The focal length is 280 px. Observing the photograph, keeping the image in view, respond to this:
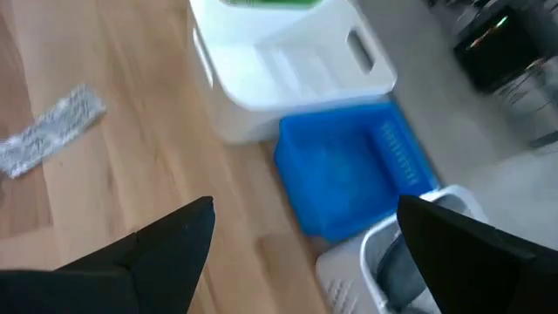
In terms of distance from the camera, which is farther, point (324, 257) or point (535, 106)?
point (535, 106)

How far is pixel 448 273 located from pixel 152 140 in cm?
24.6

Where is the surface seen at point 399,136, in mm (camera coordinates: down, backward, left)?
(-23, -316, -129)

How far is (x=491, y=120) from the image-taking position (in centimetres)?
227.2

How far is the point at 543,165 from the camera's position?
7.649 feet

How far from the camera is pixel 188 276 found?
83mm

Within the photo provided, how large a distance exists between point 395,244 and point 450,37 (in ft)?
9.656

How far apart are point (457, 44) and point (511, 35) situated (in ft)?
1.562

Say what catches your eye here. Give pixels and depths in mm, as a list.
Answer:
- blue bin (350, 174): 325 mm

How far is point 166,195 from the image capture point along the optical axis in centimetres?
24.1

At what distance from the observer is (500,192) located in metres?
1.954

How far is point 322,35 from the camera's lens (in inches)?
14.33

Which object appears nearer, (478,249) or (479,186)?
(478,249)

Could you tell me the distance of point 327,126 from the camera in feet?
0.963

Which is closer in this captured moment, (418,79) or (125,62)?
(125,62)

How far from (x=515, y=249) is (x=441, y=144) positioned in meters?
2.086

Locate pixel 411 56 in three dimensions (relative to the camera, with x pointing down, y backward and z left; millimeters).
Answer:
(-778, -2176, -976)

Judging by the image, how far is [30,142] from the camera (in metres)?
0.214
